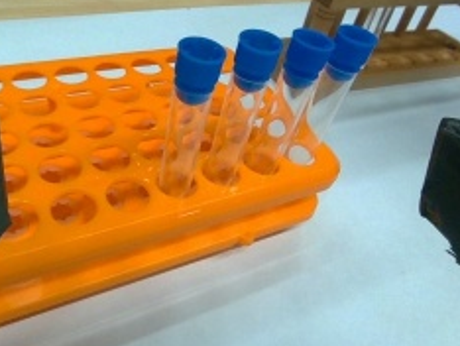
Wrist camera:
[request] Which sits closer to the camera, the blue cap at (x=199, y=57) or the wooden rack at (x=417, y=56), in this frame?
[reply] blue cap
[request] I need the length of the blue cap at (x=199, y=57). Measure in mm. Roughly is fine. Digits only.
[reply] 22
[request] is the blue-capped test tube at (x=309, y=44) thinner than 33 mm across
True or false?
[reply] true
